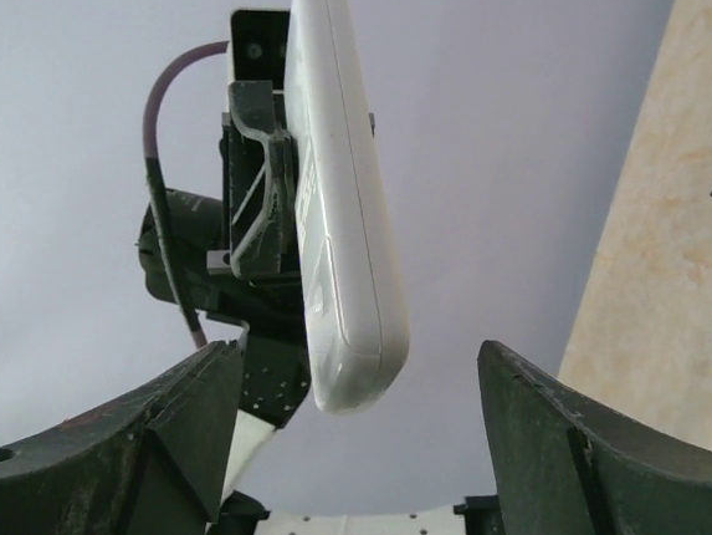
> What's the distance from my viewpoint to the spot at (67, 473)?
Close to 6.5 centimeters.
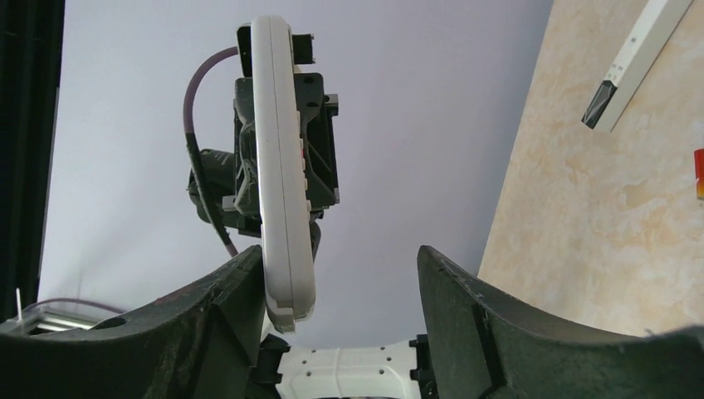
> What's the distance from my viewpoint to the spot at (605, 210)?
Close to 40.5 centimeters.
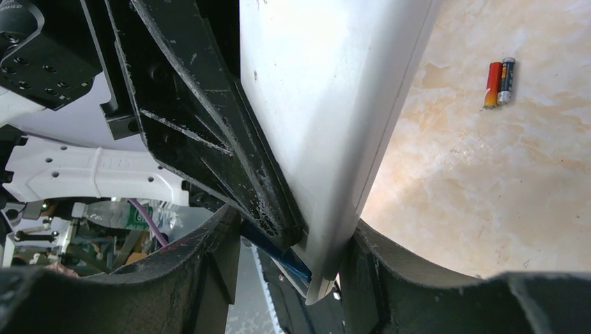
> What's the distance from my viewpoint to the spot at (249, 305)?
Close to 47.9 centimeters.
